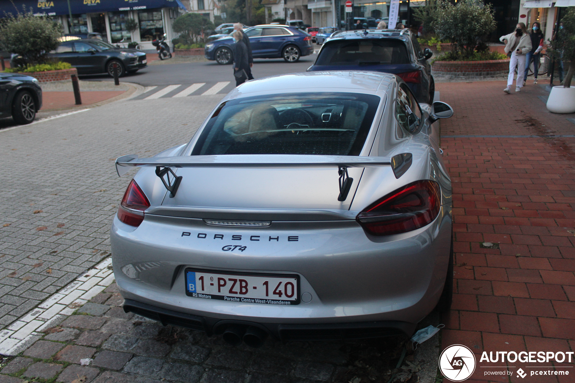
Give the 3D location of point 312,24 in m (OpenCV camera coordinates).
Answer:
(3.57, -23.42, 67.06)

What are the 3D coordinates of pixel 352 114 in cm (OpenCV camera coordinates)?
(42, -50, 312)

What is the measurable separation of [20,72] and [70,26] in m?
26.8

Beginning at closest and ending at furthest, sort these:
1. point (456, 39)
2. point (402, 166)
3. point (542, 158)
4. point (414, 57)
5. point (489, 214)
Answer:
point (402, 166) → point (489, 214) → point (542, 158) → point (414, 57) → point (456, 39)

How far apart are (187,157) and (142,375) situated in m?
1.21

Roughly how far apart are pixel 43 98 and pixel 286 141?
14.5 meters

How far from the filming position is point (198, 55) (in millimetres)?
27375

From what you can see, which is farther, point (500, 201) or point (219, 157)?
point (500, 201)

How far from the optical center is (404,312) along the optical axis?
2268mm

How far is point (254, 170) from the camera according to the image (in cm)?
247

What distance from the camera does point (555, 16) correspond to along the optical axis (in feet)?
63.7

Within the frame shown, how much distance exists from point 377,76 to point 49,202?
4.00m

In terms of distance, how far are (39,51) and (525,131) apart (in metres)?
16.1

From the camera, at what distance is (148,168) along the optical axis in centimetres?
289

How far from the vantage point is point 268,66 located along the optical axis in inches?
836

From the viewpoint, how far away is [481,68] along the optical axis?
1495 centimetres

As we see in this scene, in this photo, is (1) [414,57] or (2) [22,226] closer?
(2) [22,226]

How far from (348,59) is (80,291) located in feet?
19.8

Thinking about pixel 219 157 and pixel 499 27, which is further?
pixel 499 27

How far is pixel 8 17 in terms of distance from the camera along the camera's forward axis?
36750 mm

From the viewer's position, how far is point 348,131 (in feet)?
9.82

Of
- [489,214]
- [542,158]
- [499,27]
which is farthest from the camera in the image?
[499,27]

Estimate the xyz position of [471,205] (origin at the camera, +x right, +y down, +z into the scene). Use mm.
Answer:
(1837, 140, 4789)
